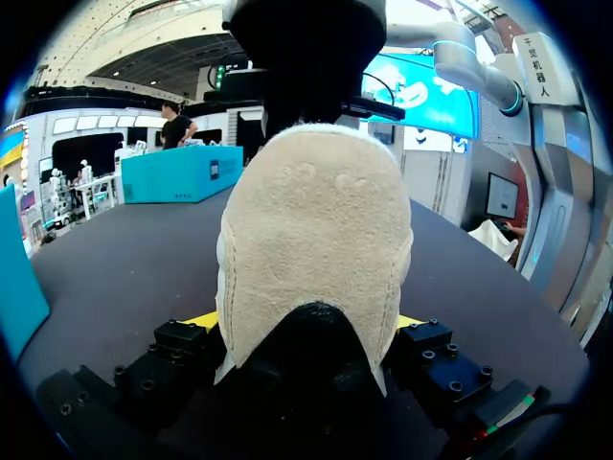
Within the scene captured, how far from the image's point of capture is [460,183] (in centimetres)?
255.1

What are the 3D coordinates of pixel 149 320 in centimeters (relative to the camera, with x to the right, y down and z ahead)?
(-12.4, 6.9, 11.6)

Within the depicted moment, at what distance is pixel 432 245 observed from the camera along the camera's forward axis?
28.7cm

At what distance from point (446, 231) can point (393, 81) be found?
1423 mm

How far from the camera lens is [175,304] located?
140 millimetres

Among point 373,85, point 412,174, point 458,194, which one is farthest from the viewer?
point 412,174

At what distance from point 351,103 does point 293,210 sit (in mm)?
101

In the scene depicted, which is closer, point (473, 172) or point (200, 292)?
point (200, 292)

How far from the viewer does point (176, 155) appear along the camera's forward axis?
15.39 inches

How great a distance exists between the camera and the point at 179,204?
16.69 inches

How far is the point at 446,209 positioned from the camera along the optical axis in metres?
2.99

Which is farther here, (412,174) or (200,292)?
(412,174)

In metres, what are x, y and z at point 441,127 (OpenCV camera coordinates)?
(0.959, -0.752, 1.039)

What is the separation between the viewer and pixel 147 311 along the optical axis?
0.405 ft

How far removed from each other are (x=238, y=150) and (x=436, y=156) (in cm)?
388.1

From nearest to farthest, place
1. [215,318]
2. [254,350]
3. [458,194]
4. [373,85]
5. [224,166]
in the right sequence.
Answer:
[254,350] < [215,318] < [224,166] < [373,85] < [458,194]

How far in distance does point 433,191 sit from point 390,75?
2981 millimetres

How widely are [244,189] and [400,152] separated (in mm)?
5331

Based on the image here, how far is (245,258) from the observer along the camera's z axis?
2.33 inches

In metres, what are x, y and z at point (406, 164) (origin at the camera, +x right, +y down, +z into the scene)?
(2.461, -1.702, 4.252)

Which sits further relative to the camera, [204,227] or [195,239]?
[204,227]

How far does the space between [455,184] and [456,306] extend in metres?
3.60

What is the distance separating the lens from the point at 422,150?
3.51 meters
